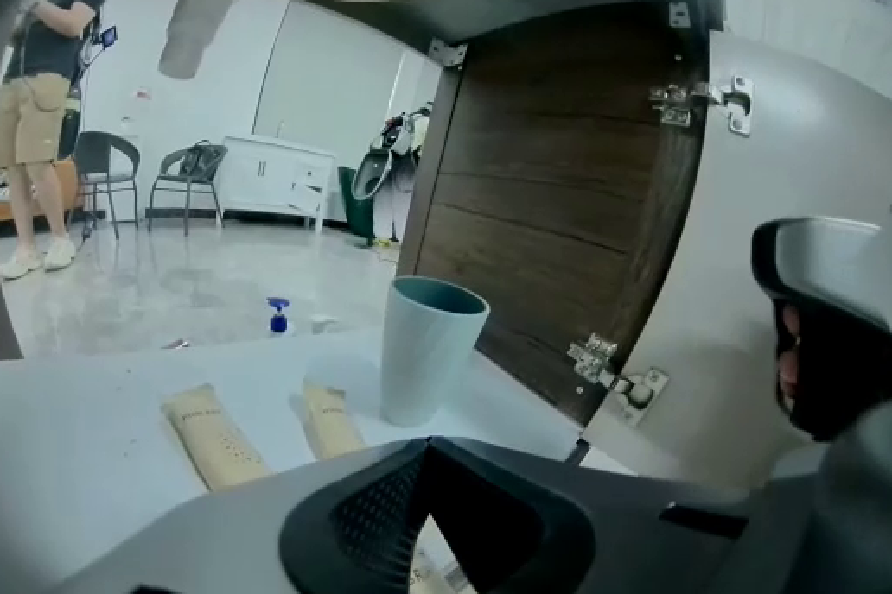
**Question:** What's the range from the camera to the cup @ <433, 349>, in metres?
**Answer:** Roughly 0.182 m.

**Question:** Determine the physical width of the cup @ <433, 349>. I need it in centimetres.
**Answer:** I'd estimate 6.6 cm.

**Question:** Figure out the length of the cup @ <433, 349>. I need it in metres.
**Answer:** Best guess, 0.135 m.

